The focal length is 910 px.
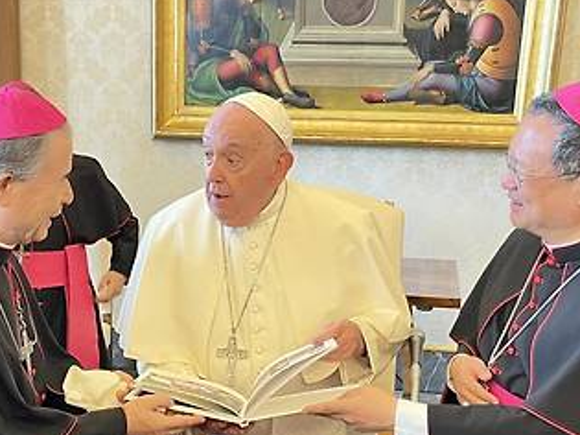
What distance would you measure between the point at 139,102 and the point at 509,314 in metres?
3.22

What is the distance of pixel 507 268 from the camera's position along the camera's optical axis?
238 centimetres

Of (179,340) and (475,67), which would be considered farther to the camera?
(475,67)

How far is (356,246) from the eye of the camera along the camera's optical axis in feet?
7.57

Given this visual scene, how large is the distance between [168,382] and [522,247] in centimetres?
100

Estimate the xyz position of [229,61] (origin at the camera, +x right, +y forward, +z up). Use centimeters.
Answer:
(-33, 495, 83)

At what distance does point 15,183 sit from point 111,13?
11.1 ft

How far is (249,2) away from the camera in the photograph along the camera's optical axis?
16.0 feet

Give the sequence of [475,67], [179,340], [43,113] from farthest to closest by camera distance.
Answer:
1. [475,67]
2. [179,340]
3. [43,113]

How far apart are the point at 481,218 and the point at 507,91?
664 mm

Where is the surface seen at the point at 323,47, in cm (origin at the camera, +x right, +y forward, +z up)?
(17, 488, 88)

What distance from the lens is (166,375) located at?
194cm

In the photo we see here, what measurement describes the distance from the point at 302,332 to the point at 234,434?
32 cm

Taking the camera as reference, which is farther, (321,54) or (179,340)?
(321,54)

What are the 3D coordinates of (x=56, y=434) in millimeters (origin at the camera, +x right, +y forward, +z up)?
(-478, 1809, -442)

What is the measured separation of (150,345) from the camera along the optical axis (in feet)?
7.28

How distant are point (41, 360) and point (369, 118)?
3047mm

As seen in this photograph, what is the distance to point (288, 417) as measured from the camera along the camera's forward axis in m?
2.15

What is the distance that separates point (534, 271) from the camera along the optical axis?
7.28 ft

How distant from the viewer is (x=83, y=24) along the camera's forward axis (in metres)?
5.05

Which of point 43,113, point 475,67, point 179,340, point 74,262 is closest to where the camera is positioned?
point 43,113

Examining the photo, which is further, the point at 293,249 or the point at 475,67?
the point at 475,67

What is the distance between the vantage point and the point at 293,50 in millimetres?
4918
